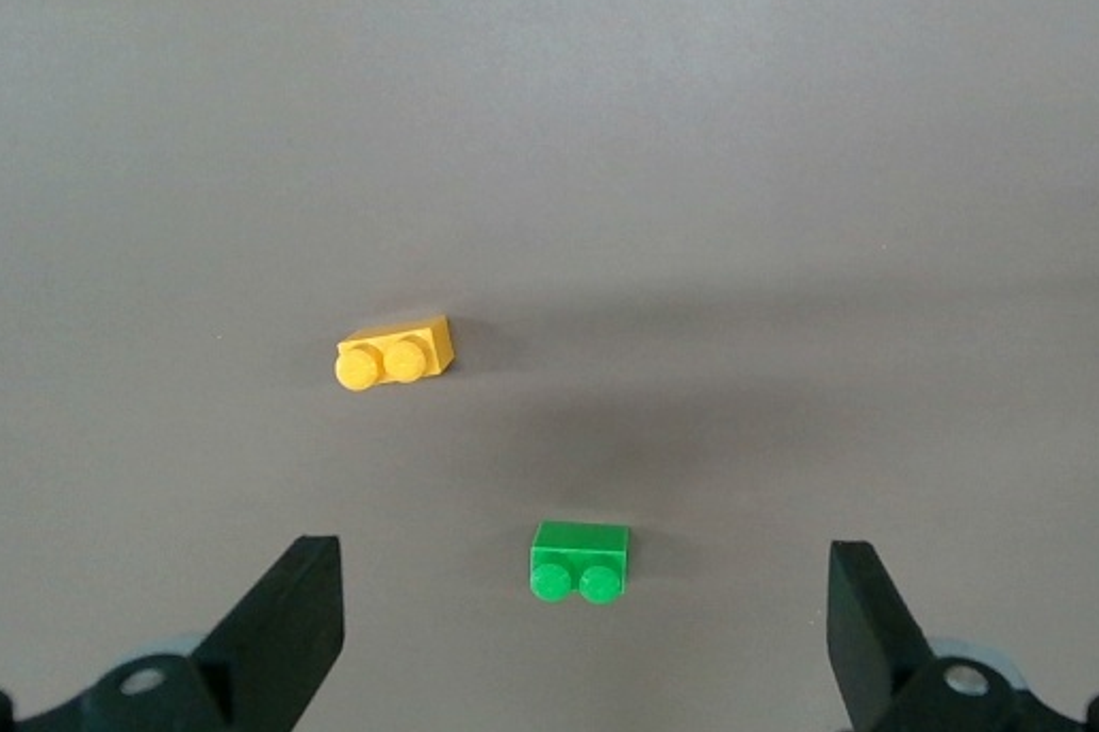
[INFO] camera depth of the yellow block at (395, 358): 51.5 centimeters.
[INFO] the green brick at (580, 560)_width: 6.3 centimeters.
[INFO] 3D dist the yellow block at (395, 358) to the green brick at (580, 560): 17.9 centimeters.
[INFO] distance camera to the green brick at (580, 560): 54.1 centimeters.
